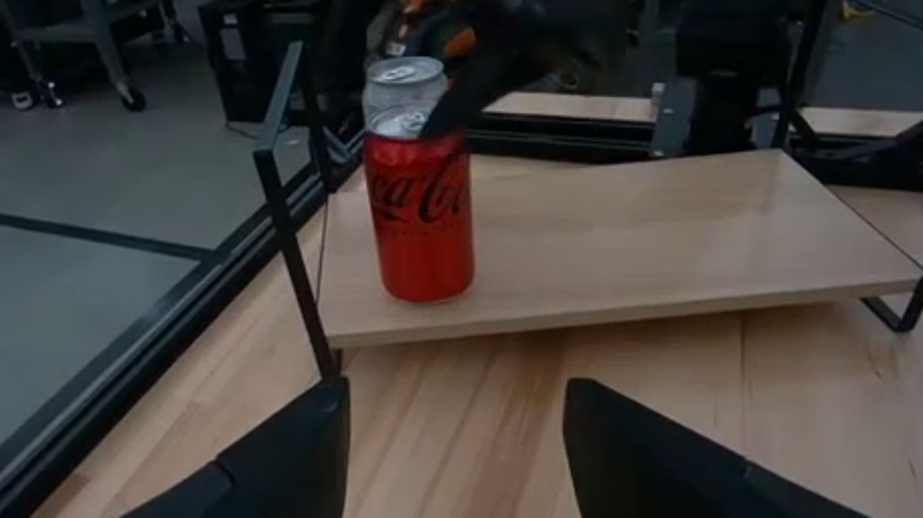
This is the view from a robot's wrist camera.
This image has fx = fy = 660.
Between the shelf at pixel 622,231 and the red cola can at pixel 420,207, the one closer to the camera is the red cola can.
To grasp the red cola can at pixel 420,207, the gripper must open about 2.5 in.
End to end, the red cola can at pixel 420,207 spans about 5.1 in.
